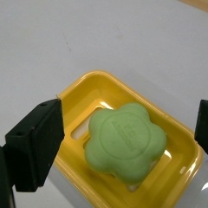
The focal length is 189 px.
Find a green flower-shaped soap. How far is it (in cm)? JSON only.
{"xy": [126, 141], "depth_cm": 13.9}
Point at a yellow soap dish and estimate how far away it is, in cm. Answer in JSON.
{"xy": [103, 89], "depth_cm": 19.4}
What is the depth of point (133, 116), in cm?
14.9
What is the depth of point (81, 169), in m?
0.155
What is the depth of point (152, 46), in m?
0.250
